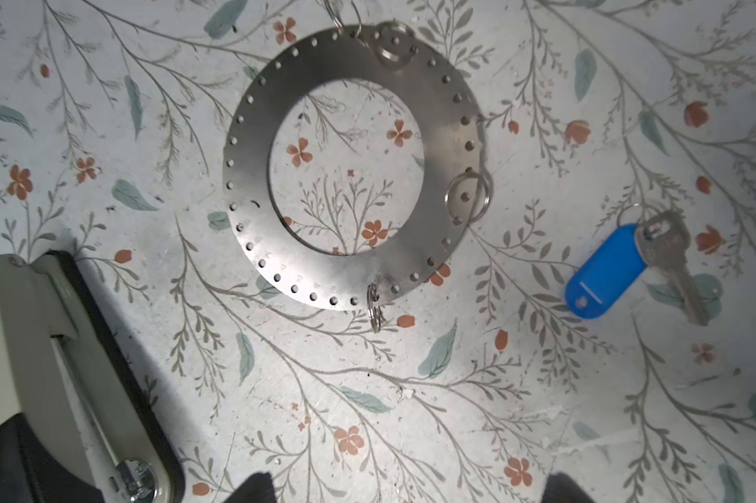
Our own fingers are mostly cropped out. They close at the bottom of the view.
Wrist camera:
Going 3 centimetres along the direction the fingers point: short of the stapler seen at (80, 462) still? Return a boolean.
True
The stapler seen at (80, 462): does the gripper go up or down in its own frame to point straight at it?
It's down in the gripper's frame.
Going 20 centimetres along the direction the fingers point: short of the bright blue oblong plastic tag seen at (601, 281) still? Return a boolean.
False
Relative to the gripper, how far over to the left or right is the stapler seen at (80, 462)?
It's 15 centimetres to the left.
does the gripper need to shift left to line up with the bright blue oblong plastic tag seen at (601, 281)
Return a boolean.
False
